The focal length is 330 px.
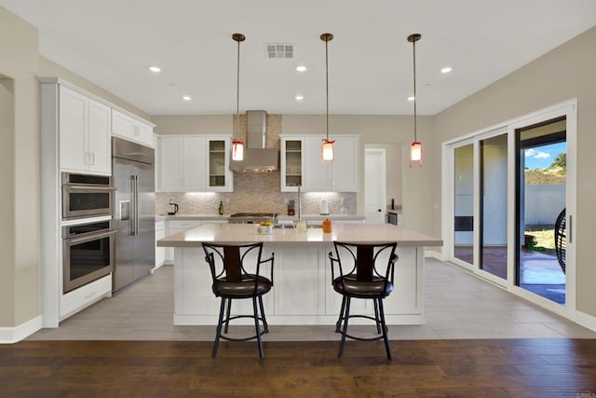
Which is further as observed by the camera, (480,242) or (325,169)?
(325,169)

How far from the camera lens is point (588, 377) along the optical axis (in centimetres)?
235

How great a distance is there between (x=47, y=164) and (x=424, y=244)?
3.63 m

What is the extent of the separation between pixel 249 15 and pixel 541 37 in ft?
9.62

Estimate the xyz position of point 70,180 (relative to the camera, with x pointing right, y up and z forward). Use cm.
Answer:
(-232, 19, 331)

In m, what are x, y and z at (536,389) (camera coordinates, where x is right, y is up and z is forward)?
(1.63, -1.30, 2.22)

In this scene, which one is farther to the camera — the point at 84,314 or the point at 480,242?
the point at 480,242

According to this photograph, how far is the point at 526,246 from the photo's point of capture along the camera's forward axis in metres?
4.22

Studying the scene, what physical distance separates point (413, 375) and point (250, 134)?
4806 millimetres

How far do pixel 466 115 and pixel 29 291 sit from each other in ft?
20.2

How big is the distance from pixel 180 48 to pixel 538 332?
4662mm

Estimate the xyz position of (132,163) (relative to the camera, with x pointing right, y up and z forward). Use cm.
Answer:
(-229, 49, 451)

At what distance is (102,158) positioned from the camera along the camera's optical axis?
3.87 meters

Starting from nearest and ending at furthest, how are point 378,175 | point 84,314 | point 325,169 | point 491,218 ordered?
point 84,314 < point 491,218 < point 325,169 < point 378,175

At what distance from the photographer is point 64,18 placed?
2982mm

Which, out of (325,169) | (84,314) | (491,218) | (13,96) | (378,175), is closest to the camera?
(13,96)

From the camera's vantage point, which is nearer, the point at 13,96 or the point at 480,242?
the point at 13,96

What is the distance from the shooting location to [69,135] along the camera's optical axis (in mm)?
3291

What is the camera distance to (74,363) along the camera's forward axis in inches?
100.0

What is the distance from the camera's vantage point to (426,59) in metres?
3.85

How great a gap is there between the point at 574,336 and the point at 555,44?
2.94 meters

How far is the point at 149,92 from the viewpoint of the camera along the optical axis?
508 cm

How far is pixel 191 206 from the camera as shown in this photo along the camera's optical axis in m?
6.44
